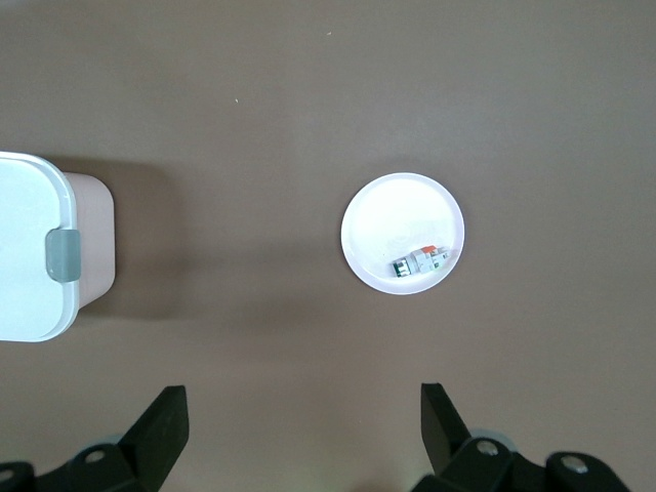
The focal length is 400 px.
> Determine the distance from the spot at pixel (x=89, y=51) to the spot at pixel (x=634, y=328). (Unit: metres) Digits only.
0.941
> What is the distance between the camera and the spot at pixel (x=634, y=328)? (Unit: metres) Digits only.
0.616
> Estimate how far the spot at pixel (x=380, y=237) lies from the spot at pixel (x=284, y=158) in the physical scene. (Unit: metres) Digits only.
0.190
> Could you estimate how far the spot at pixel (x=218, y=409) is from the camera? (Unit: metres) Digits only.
0.674
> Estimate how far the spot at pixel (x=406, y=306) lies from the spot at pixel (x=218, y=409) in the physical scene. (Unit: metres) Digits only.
0.363
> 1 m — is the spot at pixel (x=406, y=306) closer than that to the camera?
Yes
